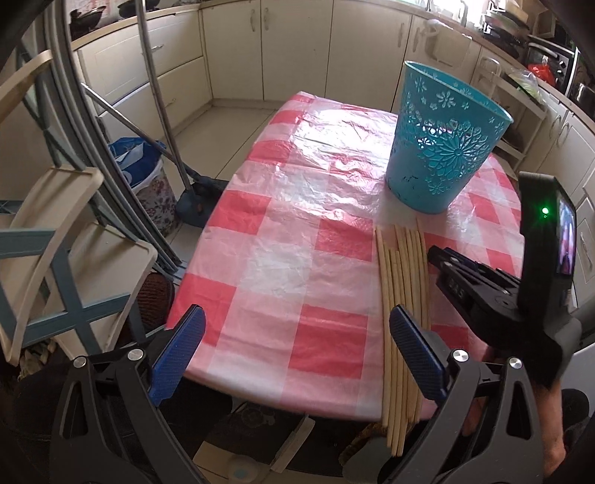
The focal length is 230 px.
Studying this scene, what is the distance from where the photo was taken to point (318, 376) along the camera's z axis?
15.1cm

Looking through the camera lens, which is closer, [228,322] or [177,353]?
[177,353]

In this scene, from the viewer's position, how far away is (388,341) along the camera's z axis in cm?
16.8

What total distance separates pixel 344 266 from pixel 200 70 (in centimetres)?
145.9

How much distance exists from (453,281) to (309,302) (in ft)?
0.379

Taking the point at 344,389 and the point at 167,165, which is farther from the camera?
the point at 167,165

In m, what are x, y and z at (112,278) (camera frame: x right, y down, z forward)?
(-0.295, 0.059, 0.279)

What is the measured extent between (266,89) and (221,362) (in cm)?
140.2

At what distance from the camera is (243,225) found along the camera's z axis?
22.9 centimetres

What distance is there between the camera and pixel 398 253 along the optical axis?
21.9 centimetres

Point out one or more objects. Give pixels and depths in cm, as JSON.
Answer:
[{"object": "mop pole", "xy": [156, 97], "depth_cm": 35.0}, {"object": "teal cut-out basket", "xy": [443, 138], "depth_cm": 16.9}, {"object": "blue bin bag", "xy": [138, 159], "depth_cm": 43.9}, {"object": "red-and-white checked table", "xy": [279, 261], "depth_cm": 20.8}]

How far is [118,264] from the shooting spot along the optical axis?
0.295 metres

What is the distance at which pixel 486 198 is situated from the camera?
28.2 cm

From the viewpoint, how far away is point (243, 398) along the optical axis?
0.467 ft

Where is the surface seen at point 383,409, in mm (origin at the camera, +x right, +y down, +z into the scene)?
(68, 131, 134)

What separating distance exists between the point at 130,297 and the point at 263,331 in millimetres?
244

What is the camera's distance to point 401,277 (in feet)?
0.667

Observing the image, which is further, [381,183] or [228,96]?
[228,96]
